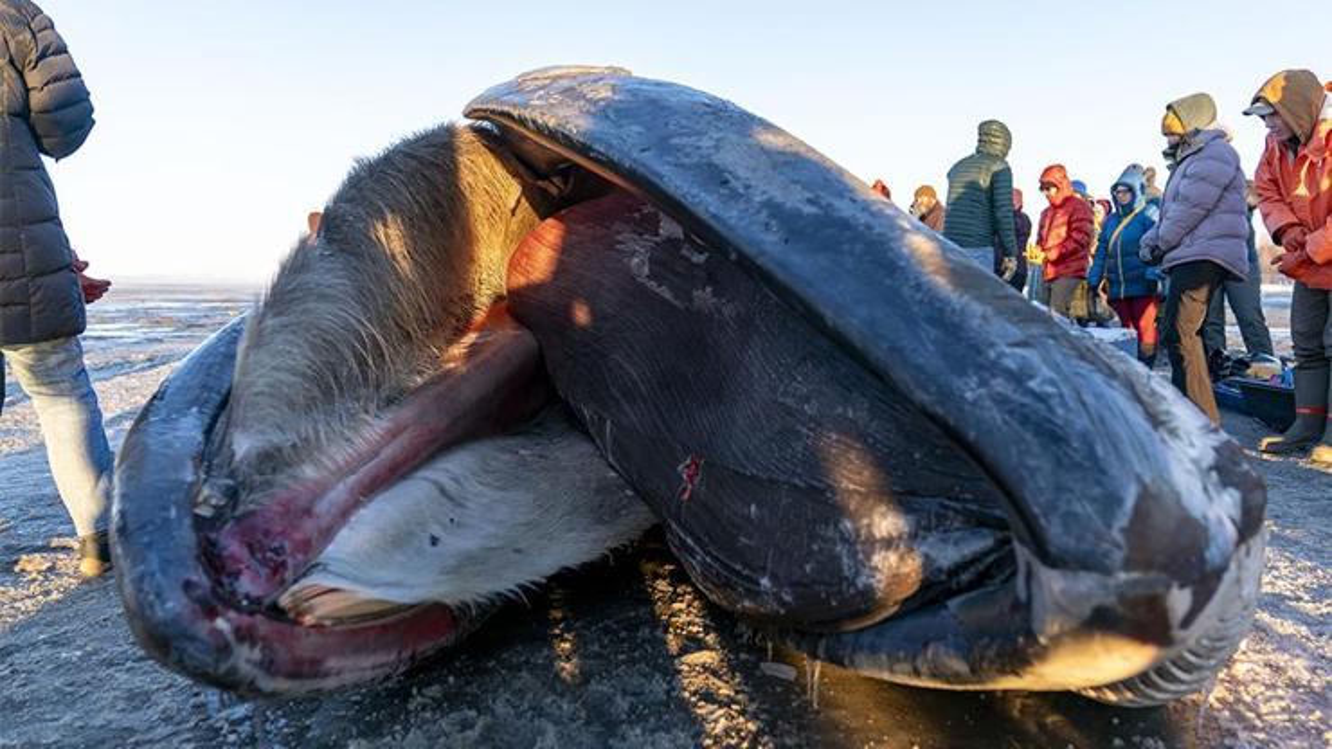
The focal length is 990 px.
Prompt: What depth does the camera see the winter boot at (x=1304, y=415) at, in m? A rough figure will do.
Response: 4.18

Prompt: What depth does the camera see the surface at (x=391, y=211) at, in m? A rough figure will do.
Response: 1.90

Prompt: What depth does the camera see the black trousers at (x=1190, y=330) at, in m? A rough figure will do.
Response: 4.45

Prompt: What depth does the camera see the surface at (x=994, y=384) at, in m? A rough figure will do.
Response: 1.28

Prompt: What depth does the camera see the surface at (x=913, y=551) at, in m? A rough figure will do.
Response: 1.44

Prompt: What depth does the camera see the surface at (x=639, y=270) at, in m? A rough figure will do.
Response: 1.79

